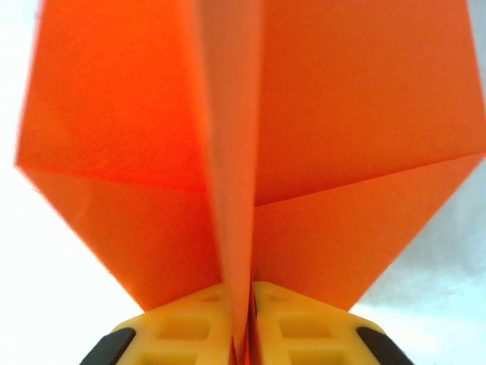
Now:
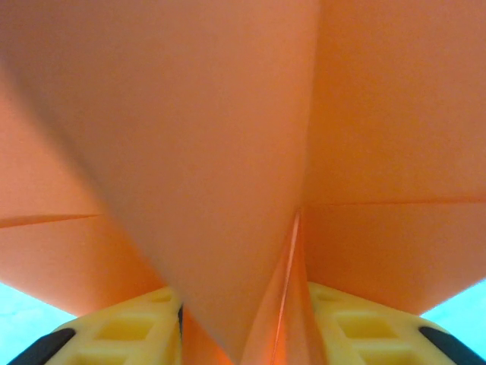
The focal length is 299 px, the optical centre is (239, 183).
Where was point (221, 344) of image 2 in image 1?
out of view
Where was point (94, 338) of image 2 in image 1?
on the gripper
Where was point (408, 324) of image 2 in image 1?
on the gripper
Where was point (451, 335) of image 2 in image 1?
on the gripper
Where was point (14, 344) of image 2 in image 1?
out of view
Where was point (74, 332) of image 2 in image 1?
on the gripper
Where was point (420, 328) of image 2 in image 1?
on the gripper
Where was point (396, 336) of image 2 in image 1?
on the gripper
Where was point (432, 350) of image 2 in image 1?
on the gripper
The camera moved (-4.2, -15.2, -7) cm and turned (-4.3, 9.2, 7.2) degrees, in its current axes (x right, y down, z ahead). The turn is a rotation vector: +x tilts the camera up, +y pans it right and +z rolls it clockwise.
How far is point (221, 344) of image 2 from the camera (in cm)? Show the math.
Same point in image 1: out of view, so can't triangulate
Depth: about 8.4 cm
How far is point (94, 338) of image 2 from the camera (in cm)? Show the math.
Same point in image 1: it moves with the camera, so can't triangulate
Depth: about 6.0 cm
